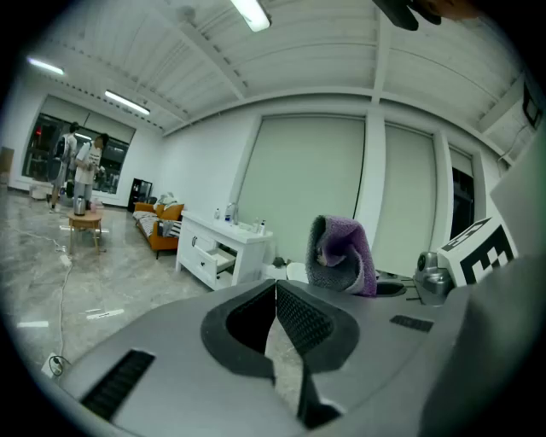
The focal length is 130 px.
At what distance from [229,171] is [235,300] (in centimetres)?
193.6

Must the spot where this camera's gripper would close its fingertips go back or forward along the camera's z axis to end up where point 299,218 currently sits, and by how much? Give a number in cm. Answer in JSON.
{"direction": "forward", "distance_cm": 137.4}

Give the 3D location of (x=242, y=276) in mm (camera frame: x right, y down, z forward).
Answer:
(-293, 532, 1082)

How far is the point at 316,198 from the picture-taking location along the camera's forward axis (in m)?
1.439

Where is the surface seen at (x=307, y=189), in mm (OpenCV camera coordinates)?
(382, -323, 1483)

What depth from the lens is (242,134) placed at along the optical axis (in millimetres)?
1759

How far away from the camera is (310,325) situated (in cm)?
6.0

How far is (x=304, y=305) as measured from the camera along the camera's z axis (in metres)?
0.069

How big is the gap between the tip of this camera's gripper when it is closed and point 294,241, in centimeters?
140.6

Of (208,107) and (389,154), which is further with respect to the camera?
(208,107)

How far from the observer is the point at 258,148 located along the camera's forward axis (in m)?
1.805

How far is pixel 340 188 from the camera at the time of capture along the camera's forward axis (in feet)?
4.418

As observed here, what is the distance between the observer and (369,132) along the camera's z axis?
3.635ft

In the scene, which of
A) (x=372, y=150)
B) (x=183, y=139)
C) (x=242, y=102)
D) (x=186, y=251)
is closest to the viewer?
(x=372, y=150)

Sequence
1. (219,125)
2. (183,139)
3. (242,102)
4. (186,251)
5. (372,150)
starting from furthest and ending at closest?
(183,139) > (219,125) > (242,102) > (186,251) > (372,150)

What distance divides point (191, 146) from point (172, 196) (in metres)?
1.163

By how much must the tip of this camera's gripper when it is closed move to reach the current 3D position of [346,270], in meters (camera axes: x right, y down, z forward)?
(0.059, -0.003, -0.004)

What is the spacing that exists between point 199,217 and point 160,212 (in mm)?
1585

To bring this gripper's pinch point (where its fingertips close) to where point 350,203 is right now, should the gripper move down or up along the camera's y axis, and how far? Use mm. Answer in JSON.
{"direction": "up", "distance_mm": 203}

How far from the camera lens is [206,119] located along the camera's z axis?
7.464ft

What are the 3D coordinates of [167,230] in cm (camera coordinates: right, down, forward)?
(-144.0, 17.3, 142.9)

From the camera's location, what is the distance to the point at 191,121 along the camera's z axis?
2324mm

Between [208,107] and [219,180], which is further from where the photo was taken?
[208,107]

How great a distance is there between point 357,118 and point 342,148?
54.2cm

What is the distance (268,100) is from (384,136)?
1775 millimetres

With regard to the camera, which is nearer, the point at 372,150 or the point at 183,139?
the point at 372,150

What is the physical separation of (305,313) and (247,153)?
80.58 inches
